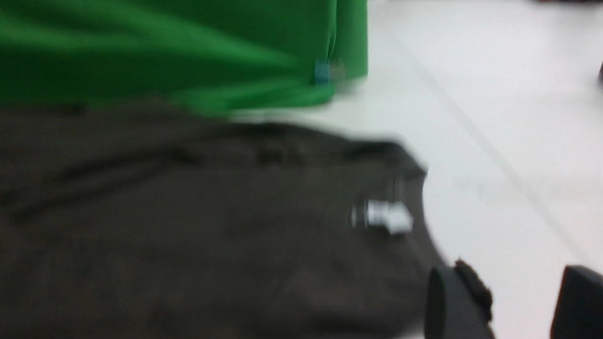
depth reading for the surface at (589, 104): 697 mm
deeper of the surface at (491, 211) and the surface at (247, 292): the surface at (491, 211)
farther object (the surface at (151, 174) | the surface at (456, 91)): the surface at (456, 91)
estimated 3D distance, the surface at (243, 86) to the surface at (151, 174): 213 mm
the surface at (243, 86) distance from viewpoint: 650 mm
depth to the surface at (82, 151): 522 mm
